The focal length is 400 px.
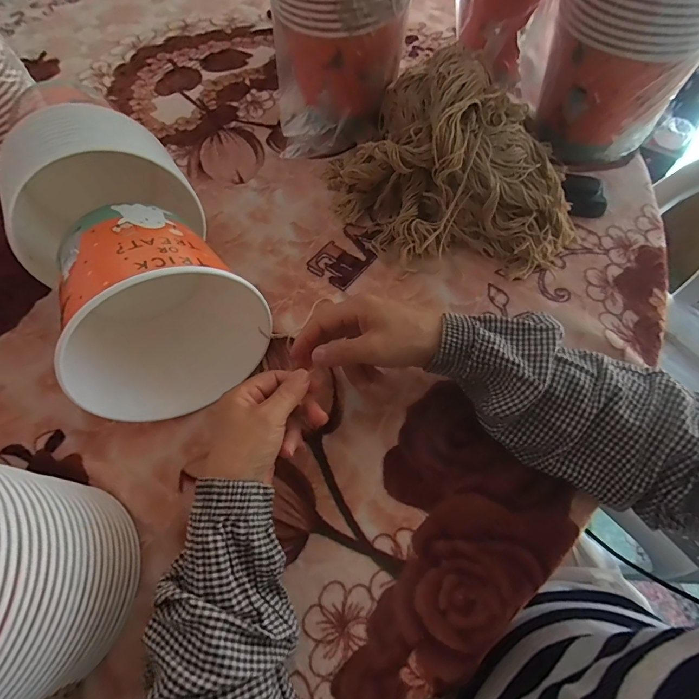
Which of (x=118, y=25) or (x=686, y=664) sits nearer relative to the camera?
(x=686, y=664)

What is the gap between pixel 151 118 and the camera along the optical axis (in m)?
0.612

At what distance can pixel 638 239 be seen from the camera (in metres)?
0.450

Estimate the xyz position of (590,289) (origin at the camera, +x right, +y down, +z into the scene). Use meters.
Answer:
(0.257, -0.064, 0.425)

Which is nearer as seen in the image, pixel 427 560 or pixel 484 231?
pixel 427 560

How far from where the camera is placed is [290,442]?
0.317 m

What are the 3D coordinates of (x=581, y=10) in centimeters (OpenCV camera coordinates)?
(23.0, -33.6, 39.6)

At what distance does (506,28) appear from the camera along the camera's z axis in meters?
0.497

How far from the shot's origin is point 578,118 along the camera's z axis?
0.471 meters

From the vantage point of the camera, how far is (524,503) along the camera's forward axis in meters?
0.332

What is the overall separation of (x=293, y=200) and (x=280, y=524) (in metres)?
0.386

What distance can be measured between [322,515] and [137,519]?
6.43 inches

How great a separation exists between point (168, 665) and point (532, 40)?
0.730m

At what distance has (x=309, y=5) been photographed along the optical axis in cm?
41.5

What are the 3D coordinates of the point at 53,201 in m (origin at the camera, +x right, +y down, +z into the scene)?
(-0.325, -0.162, 0.439)

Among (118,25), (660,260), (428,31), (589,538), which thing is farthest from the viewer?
(118,25)

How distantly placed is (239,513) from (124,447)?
0.175 m

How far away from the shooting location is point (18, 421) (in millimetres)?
392

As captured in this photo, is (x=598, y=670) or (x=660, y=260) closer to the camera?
(x=598, y=670)

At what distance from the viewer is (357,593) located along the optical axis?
31.6cm

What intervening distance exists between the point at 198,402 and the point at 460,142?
369 mm

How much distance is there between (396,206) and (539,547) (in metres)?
0.377

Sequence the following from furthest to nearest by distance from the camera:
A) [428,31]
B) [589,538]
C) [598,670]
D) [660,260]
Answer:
[428,31] > [589,538] > [660,260] > [598,670]
